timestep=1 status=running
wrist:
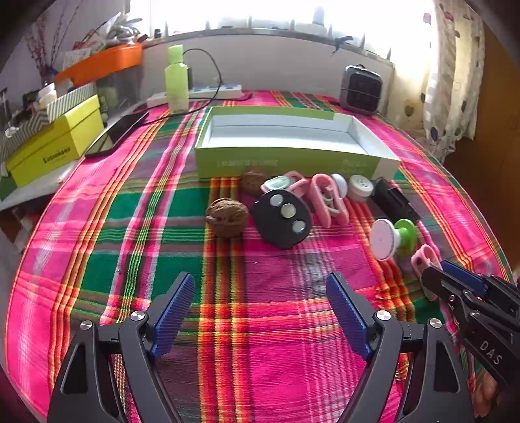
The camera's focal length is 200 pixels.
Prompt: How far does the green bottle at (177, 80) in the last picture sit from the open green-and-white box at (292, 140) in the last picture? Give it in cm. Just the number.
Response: 27.4

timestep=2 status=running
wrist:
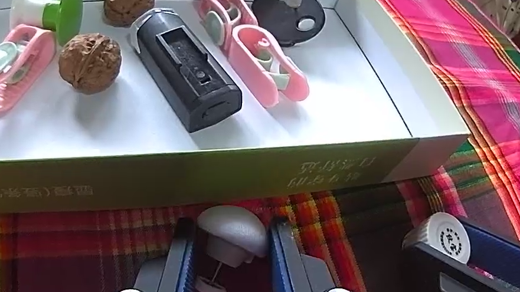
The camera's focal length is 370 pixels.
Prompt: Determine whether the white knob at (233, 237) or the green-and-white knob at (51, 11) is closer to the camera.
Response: white knob

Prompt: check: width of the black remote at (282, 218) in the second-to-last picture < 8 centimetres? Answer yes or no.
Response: yes

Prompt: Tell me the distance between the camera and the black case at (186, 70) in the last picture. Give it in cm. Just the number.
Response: 15.5

